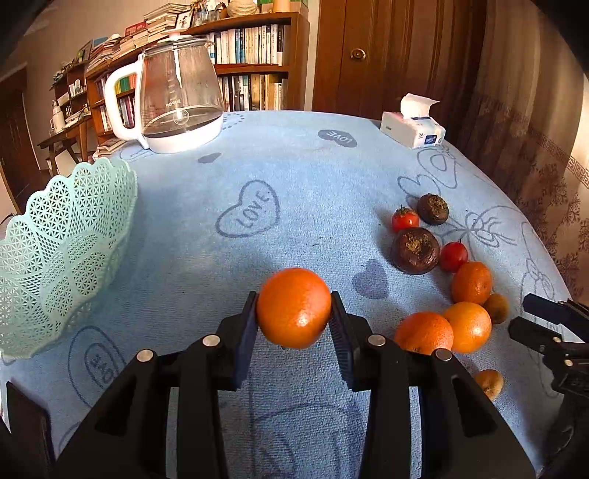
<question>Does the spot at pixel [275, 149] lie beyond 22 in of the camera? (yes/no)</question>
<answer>No</answer>
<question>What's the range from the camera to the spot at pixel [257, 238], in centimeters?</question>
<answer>~18.8 cm</answer>
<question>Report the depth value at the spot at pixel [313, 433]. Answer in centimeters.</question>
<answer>~9.0 cm</answer>
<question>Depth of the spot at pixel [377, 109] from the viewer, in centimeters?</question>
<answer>~95.7 cm</answer>
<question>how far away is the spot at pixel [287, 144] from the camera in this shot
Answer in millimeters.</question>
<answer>~316 mm</answer>
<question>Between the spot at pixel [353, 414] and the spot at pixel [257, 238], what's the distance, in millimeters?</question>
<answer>~150 mm</answer>
